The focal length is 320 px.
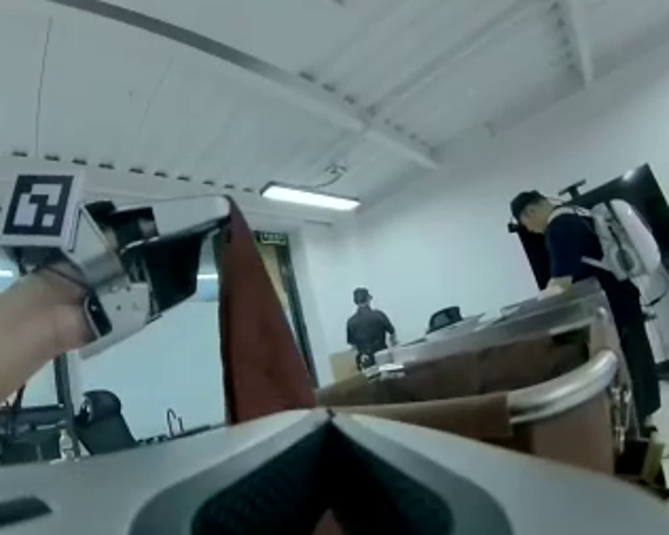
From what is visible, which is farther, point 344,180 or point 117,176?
point 344,180

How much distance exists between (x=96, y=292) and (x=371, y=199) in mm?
4107

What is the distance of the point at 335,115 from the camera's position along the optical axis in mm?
2289

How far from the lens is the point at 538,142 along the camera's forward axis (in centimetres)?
279.7

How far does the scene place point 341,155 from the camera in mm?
3121

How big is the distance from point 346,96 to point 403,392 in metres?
2.405

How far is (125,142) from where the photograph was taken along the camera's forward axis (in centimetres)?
221.1

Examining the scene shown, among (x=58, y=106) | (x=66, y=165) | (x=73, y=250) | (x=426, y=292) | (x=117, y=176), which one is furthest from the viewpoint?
(x=426, y=292)

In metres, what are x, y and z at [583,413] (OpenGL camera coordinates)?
(0.203, -0.123, -0.213)

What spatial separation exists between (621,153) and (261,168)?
11.553 feet

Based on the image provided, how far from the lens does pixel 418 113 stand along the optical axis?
9.039 ft

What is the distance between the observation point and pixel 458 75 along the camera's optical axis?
2345 millimetres

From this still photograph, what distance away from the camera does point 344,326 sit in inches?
149.75

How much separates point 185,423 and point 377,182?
135.54 inches

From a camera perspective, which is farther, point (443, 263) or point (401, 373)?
point (443, 263)

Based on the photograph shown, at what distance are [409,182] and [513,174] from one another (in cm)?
122.5

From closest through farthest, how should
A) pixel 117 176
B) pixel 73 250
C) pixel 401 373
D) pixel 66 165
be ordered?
pixel 73 250 → pixel 401 373 → pixel 66 165 → pixel 117 176

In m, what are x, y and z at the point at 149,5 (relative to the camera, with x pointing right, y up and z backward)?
(-0.850, 1.188, -1.067)

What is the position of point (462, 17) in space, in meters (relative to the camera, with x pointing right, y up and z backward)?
(0.908, 1.744, -1.788)

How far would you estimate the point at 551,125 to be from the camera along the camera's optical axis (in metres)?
2.693

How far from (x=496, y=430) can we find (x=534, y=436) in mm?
35

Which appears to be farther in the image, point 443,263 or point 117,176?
point 443,263

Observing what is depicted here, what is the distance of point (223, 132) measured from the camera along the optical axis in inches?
96.63
